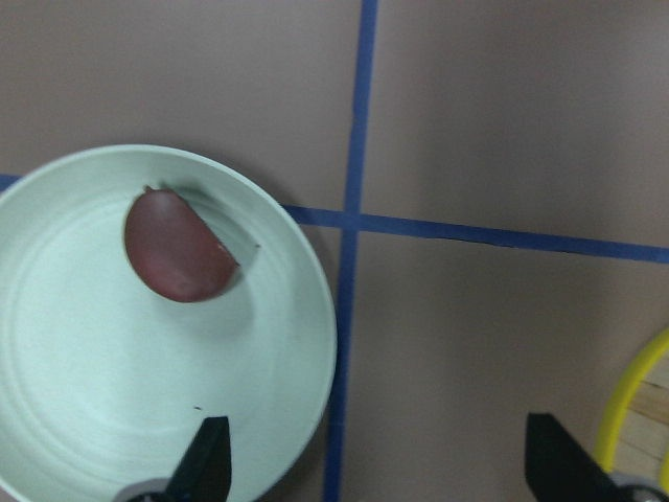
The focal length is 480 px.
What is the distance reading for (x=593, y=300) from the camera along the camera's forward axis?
297 mm

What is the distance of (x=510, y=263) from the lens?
0.293 meters

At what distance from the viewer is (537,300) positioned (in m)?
0.293

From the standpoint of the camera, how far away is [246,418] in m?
0.270

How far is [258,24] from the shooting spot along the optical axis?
11.11 inches

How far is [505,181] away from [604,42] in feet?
0.363

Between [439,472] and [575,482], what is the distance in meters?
0.185

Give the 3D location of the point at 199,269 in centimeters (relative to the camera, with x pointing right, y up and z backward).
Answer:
(-7.0, -1.0, -24.2)

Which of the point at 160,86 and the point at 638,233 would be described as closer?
the point at 160,86

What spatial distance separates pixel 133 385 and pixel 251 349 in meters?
0.067

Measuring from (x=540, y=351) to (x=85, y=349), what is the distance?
263mm

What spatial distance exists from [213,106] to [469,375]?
218 millimetres

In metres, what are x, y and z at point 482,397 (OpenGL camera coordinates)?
(0.086, -0.088, -0.288)

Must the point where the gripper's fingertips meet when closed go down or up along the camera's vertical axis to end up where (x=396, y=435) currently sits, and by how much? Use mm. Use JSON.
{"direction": "down", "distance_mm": 50}

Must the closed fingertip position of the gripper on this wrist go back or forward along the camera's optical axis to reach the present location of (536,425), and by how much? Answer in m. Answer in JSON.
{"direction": "back", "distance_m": 0.022}

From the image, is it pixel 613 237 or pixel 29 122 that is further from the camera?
pixel 613 237

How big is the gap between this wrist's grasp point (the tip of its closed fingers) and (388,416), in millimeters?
130

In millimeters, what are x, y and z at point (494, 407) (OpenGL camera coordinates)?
(93, -94, -289)

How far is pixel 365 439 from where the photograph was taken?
282 mm

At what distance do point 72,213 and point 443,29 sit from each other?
24.0 centimetres

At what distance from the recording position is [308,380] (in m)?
0.265

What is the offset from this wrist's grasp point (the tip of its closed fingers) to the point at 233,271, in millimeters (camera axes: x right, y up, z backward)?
(-68, 47, -97)

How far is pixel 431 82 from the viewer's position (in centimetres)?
29.1

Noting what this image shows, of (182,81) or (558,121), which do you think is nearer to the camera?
(182,81)

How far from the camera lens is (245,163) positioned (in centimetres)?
27.9
